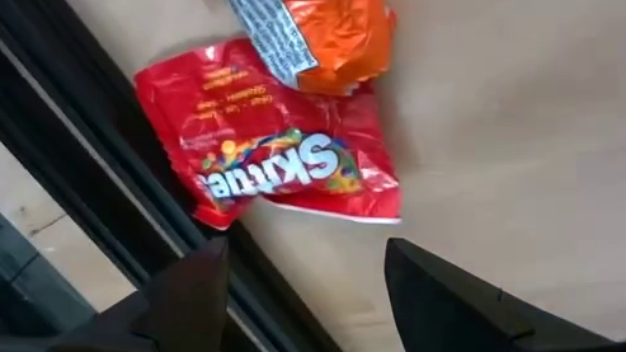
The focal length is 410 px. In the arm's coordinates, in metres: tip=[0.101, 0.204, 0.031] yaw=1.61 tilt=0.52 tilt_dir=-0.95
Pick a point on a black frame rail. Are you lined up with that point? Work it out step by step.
Black frame rail: at (83, 146)
Going straight down, the gripper lands at: (345, 200)
Gap right in the picture ≈ -0.114 m
Gap up in the picture ≈ -0.008 m (as if seen from straight overhead; perspective puts the point's pixel above the landing spot)
Picture right, in the arm's axes = (cos(yaw), sin(yaw)) = (cos(1.61), sin(1.61)) = (-0.039, 0.999)
Picture up, in the arm's axes = (-sin(yaw), cos(yaw)) = (-0.999, -0.039)
Move = gap right × picture right + gap up × picture up = -0.114 × (-0.039, 0.999) + (-0.008) × (-0.999, -0.039) = (0.012, -0.114) m
Target = tip + move = (0.101, 0.204) + (0.012, -0.114) = (0.113, 0.090) m
Length of the move = √(0.012² + (-0.114)²) = 0.115 m
Lined up (within 0.02 m)? 0.115 ≥ 0.02, so no
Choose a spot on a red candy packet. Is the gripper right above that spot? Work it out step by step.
Red candy packet: at (278, 158)
Going straight down, the gripper lands at: (345, 200)
Gap right in the picture ≈ -0.022 m
Gap up in the picture ≈ 0.012 m
Picture right, in the arm's axes = (cos(yaw), sin(yaw)) = (cos(1.61), sin(1.61)) = (-0.039, 0.999)
Picture up, in the arm's axes = (-sin(yaw), cos(yaw)) = (-0.999, -0.039)
Move = gap right × picture right + gap up × picture up = -0.022 × (-0.039, 0.999) + 0.012 × (-0.999, -0.039) = (-0.011, -0.022) m
Target = tip + move = (0.101, 0.204) + (-0.011, -0.022) = (0.090, 0.182) m
Length of the move = √((-0.011)² + (-0.022)²) = 0.025 m
Lined up (within 0.02 m)? 0.025 ≥ 0.02, so no
